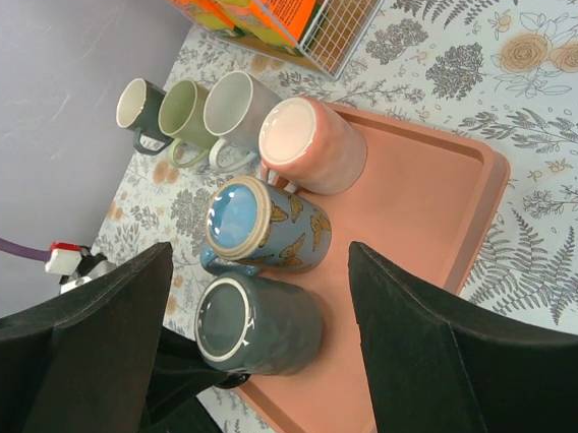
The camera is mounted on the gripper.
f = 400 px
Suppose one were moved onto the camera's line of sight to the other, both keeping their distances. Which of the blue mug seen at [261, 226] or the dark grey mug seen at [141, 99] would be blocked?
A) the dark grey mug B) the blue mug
A) the dark grey mug
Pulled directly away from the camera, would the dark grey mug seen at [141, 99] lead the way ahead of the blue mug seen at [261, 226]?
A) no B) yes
B) yes
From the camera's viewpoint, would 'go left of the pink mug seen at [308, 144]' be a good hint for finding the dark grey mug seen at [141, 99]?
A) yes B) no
A) yes
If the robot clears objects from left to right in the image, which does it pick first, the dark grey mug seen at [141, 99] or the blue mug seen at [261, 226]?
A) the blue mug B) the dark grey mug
B) the dark grey mug
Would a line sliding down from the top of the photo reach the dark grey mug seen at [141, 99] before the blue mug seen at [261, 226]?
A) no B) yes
B) yes
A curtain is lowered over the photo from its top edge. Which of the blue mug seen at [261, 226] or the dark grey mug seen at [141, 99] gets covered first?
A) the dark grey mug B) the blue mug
A) the dark grey mug
